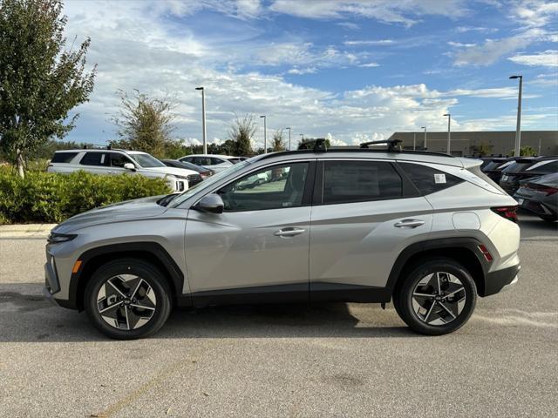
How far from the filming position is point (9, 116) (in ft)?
37.1

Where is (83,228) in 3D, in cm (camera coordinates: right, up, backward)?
(-172, -17, -396)

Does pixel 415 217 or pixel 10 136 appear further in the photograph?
pixel 10 136

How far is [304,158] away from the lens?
4.25 metres

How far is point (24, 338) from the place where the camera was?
412 centimetres

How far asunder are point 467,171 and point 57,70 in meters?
11.2

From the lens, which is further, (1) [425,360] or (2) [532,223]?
(2) [532,223]

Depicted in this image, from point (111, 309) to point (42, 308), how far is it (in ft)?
4.68

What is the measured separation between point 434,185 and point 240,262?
1940 mm

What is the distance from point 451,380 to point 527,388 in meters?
0.52

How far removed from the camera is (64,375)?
11.2 feet

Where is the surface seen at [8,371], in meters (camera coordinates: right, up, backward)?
(-2.10, -1.26, -3.48)

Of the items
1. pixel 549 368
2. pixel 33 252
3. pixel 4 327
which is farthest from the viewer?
pixel 33 252

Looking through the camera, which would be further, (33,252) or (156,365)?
(33,252)

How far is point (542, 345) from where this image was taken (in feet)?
13.2

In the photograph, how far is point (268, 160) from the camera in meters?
4.22

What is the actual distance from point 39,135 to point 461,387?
11.9 metres

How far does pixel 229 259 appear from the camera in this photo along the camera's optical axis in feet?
12.9

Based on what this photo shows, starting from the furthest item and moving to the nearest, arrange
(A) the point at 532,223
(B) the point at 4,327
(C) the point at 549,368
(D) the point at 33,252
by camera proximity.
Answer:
(A) the point at 532,223 → (D) the point at 33,252 → (B) the point at 4,327 → (C) the point at 549,368

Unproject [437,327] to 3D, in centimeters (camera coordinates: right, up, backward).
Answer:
(146, -110, -416)

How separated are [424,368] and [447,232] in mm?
1213

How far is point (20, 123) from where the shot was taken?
37.8 ft

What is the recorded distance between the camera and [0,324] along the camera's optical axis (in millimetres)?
4434
